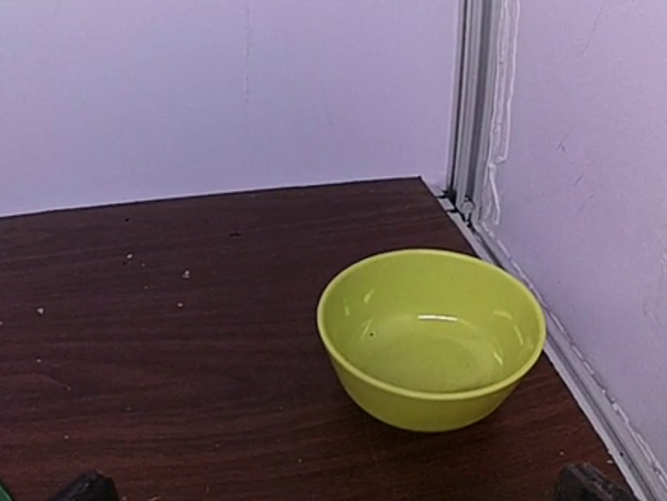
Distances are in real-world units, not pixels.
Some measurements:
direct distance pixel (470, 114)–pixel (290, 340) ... 0.29 m
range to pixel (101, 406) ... 0.26 m
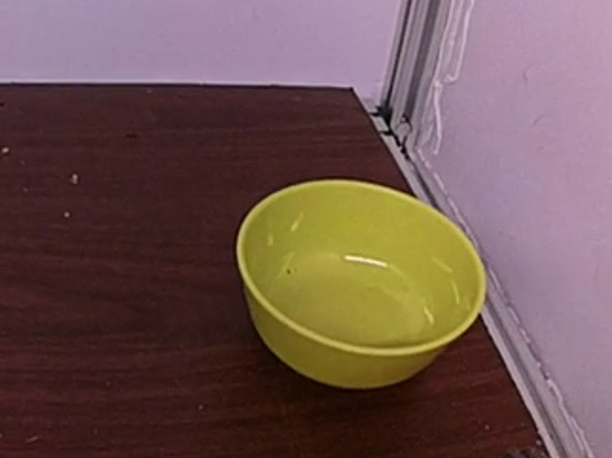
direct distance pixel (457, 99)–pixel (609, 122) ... 0.18 m
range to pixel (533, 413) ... 0.29 m
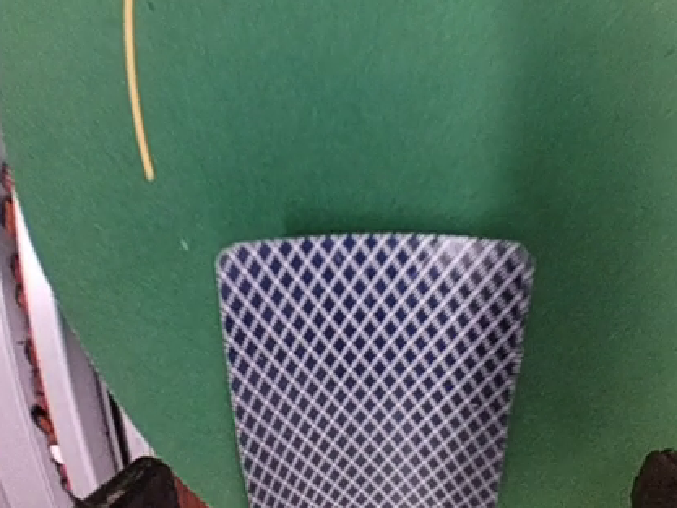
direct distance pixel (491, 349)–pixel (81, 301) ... 0.10 m
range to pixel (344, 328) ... 0.12 m
